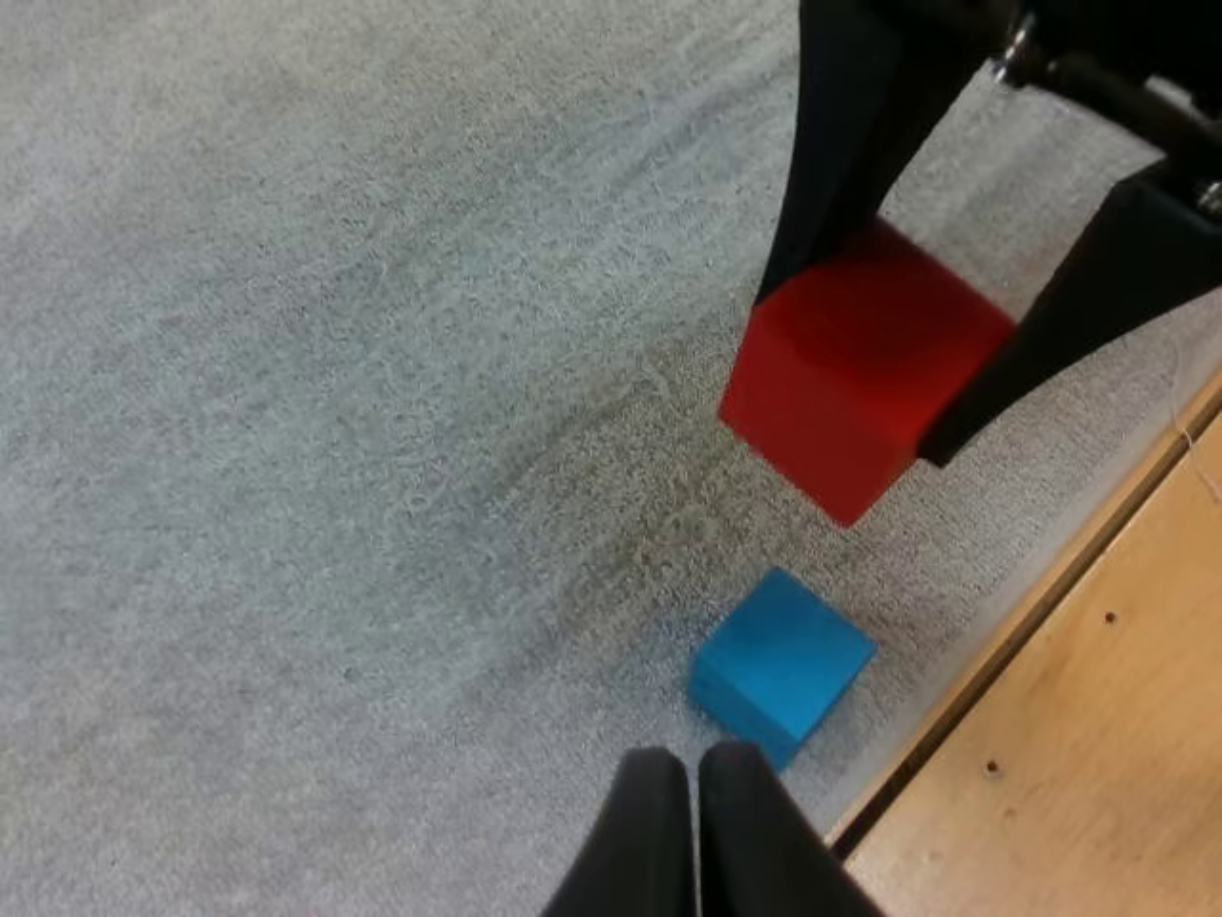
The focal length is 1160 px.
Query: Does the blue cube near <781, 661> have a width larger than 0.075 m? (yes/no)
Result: no
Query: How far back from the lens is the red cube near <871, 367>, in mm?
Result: 224 mm
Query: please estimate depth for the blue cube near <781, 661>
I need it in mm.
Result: 339 mm
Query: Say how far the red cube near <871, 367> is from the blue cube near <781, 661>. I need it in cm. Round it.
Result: 14 cm
